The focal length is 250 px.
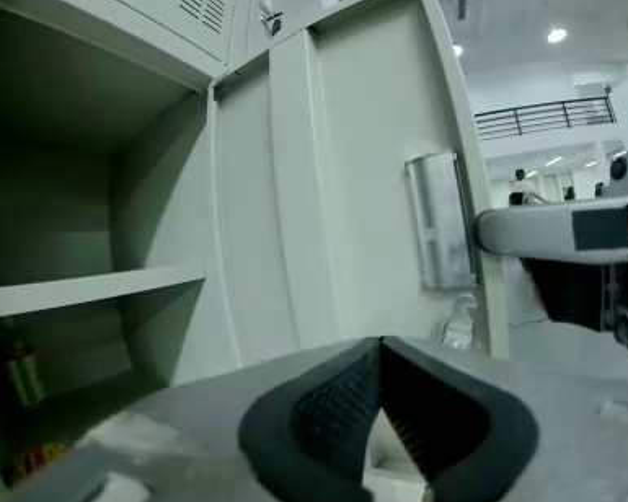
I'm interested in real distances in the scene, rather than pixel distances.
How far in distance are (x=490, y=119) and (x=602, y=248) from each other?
6.208 metres

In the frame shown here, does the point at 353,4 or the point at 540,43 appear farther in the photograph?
the point at 540,43

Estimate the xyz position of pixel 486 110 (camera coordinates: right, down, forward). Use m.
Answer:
(3.692, -3.084, 3.952)

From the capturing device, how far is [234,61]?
26.9cm

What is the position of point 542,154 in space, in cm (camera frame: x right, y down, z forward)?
(487.8, -202.3, 359.9)

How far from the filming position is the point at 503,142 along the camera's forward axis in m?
4.008

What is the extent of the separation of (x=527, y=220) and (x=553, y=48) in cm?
686.3

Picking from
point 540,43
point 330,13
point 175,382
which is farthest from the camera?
point 540,43

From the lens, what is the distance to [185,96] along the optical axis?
30.7cm

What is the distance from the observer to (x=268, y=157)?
225 millimetres

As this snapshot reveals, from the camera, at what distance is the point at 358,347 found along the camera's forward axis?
10.1 cm

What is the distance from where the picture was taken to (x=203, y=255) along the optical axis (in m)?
0.302

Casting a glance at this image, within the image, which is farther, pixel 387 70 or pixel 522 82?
pixel 522 82

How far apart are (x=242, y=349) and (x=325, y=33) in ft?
1.073

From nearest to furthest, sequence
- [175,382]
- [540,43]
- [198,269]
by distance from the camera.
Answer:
1. [198,269]
2. [175,382]
3. [540,43]

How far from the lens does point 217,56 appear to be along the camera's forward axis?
24.6cm

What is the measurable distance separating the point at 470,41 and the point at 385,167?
6.106 meters

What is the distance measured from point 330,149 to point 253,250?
0.398ft

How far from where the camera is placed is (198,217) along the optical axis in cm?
30.1

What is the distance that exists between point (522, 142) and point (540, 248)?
6.021m

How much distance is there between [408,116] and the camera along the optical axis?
14.6 centimetres

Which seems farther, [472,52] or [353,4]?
[472,52]

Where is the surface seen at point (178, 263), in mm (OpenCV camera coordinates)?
(-184, 20, 332)
